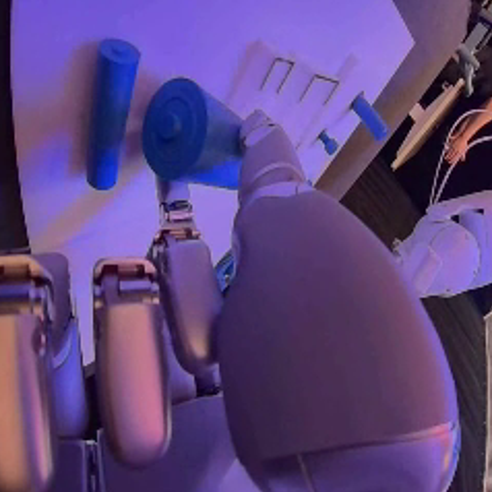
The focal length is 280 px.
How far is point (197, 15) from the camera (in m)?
0.10
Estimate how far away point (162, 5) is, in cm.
8.7
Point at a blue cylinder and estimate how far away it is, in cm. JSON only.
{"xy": [116, 67], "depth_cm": 7.8}
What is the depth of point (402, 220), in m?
2.02
